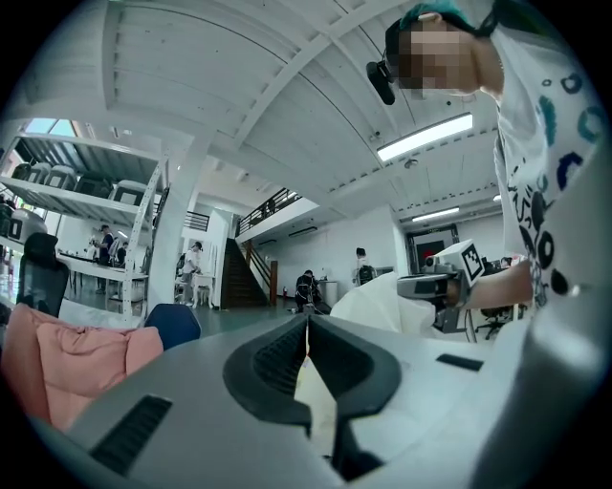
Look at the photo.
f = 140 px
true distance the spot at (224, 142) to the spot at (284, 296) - 493.6 centimeters
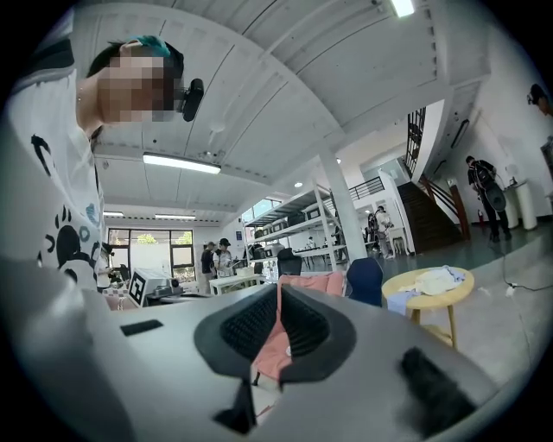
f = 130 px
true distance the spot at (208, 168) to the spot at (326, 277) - 214.8 centimeters
